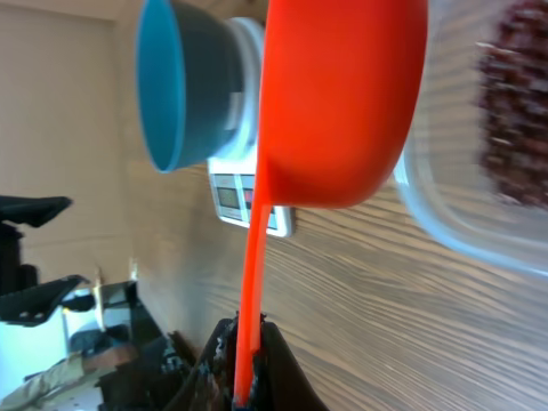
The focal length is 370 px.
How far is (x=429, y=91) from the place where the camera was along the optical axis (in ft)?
0.740

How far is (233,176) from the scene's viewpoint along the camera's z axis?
16.35 inches

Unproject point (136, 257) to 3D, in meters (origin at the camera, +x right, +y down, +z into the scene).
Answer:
(-0.418, 0.157, 1.102)

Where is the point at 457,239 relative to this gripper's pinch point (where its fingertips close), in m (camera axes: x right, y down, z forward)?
(0.073, -0.022, 0.047)

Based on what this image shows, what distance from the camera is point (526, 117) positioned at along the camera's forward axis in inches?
6.06

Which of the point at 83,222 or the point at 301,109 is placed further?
the point at 83,222

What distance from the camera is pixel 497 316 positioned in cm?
20.7

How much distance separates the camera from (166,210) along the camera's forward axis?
0.755 meters

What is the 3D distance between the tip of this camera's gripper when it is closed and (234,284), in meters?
0.418

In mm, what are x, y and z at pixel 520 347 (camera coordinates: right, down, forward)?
(128, 74, 198)

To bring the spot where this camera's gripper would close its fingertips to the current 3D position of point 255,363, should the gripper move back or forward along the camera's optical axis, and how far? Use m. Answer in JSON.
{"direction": "back", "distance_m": 0.025}

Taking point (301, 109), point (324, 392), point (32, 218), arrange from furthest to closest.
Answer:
1. point (32, 218)
2. point (324, 392)
3. point (301, 109)

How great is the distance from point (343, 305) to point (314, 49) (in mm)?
265

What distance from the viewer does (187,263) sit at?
67.0 centimetres

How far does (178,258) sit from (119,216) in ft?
1.590

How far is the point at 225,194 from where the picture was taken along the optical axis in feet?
1.464

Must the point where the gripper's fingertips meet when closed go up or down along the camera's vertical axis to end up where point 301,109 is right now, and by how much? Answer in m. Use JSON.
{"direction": "up", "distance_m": 0.057}

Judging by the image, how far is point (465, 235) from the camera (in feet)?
0.464

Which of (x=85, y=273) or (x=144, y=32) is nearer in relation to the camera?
(x=144, y=32)

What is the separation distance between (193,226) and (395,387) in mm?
421

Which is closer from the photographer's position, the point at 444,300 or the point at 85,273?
the point at 444,300

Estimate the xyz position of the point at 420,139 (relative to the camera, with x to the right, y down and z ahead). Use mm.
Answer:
(91, -41, 234)

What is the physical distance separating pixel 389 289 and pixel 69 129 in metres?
0.992

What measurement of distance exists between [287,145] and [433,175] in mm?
170

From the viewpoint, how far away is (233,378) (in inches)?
2.53

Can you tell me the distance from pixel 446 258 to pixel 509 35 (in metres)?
0.125

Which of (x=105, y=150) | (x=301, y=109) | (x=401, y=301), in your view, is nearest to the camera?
(x=301, y=109)
